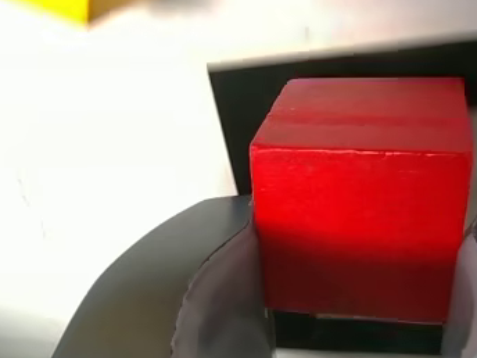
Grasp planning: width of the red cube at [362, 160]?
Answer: approximately 3.9 centimeters
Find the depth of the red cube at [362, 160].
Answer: approximately 9.7 centimeters
